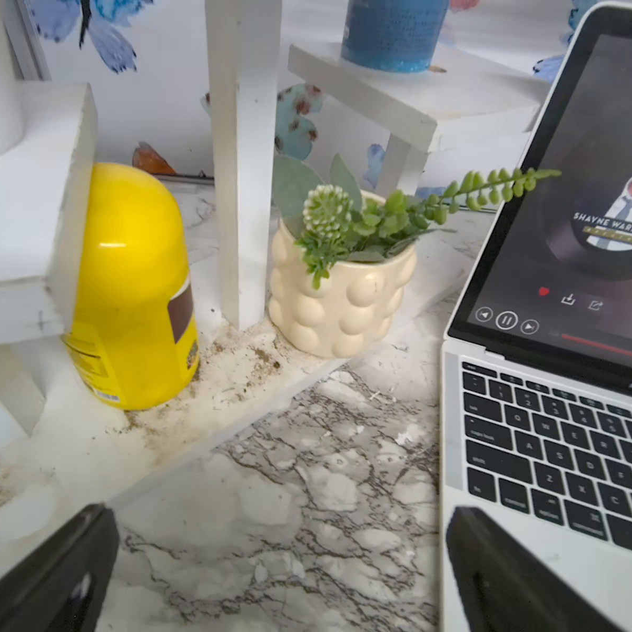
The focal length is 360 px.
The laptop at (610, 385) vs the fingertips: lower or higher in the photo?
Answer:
In the photo, the laptop at (610, 385) appears higher than the fingertips.
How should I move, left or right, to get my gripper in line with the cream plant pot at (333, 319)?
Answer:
Right!
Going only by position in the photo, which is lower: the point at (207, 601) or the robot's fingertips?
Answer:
In the photo, the point at (207, 601) appears lower than the robot's fingertips.
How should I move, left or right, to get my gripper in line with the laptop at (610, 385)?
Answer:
Right!
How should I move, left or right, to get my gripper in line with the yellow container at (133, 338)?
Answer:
Left!
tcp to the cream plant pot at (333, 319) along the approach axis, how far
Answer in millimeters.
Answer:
142 mm from the fingertips.
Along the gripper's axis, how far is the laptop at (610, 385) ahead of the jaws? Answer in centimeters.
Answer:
About 15.6 cm along the axis.
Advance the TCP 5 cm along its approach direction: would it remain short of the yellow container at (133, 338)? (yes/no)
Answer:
Yes.
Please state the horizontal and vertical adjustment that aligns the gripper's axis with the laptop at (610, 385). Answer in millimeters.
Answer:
You'd move 250 mm right and 73 mm down.
